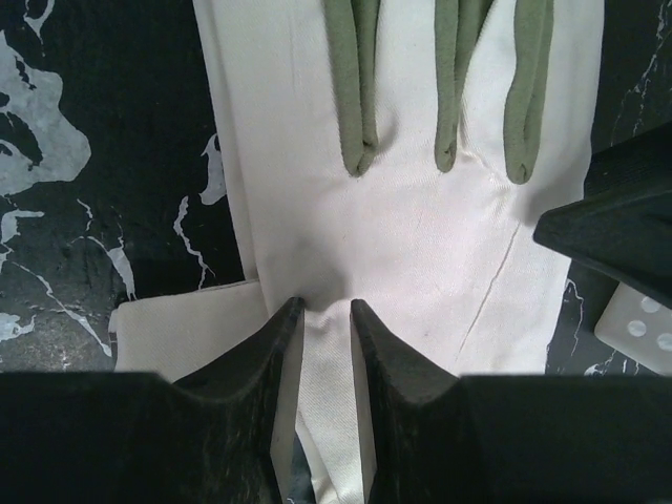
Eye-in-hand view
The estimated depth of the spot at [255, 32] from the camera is 12.3 cm.
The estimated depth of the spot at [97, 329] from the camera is 13.7 cm.
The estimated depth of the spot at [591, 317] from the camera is 24.2 cm.
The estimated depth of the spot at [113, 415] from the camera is 3.2 cm.
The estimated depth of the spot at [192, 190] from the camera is 13.6 cm.
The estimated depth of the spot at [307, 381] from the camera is 16.5 cm.
